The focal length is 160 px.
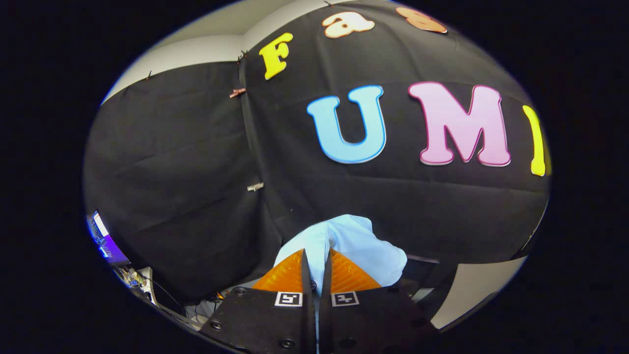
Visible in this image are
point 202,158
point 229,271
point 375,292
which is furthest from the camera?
point 229,271

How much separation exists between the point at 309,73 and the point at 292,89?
0.127 m

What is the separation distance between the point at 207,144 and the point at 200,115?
0.229 m

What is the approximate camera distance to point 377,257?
130 mm

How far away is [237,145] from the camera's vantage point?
0.896 meters

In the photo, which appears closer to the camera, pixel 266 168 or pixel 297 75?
pixel 297 75

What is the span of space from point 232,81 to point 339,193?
1131 mm

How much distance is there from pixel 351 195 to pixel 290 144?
1.366 feet

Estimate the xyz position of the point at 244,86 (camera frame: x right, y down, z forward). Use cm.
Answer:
(-50.5, -75.9, 81.8)

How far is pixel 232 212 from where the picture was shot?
901 mm

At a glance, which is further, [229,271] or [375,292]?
[229,271]

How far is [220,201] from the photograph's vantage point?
0.842 metres

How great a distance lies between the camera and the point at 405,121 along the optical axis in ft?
1.430

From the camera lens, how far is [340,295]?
0.210ft

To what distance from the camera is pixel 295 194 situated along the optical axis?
2.971 feet

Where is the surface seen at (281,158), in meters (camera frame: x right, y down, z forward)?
(-0.201, -0.162, 0.858)

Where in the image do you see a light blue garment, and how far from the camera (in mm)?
(358, 246), 142 mm

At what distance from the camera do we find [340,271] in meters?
0.096
